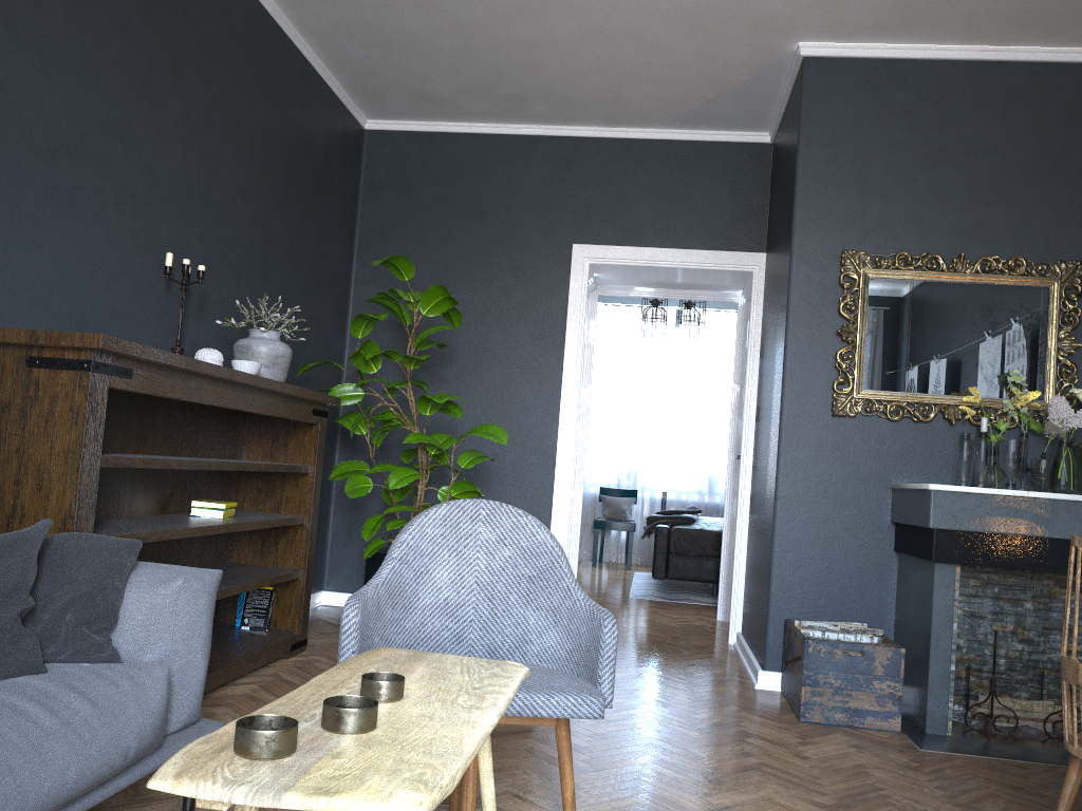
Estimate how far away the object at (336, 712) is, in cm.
122.7
